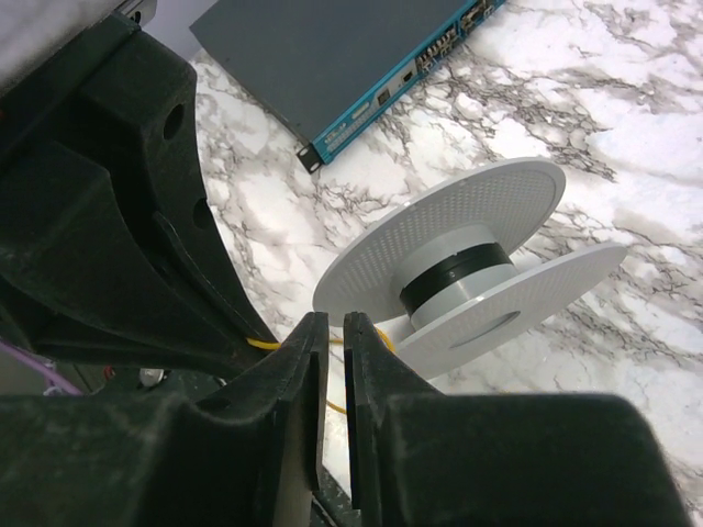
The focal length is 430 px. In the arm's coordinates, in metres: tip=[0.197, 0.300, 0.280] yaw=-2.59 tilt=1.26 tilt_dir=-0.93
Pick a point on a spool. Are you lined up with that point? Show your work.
Spool: at (433, 262)
Going straight down, the gripper lands at: (429, 392)
Error right in the image ≈ 0.025 m
Error up in the image ≈ 0.067 m
Image right, in the arm's axes = (cos(yaw), sin(yaw)) = (cos(-2.59), sin(-2.59)) = (-0.852, -0.524)
Image up, in the arm's axes = (-sin(yaw), cos(yaw)) = (0.524, -0.852)
Move = error right × image right + error up × image up = 0.025 × (-0.852, -0.524) + 0.067 × (0.524, -0.852) = (0.014, -0.070) m
Target = tip + move = (0.197, 0.300) + (0.014, -0.070) = (0.211, 0.230) m
Distance to move = √(0.014² + (-0.070)²) = 0.071 m
Lined up (within 0.02 m)? 0.071 ≥ 0.02, so no
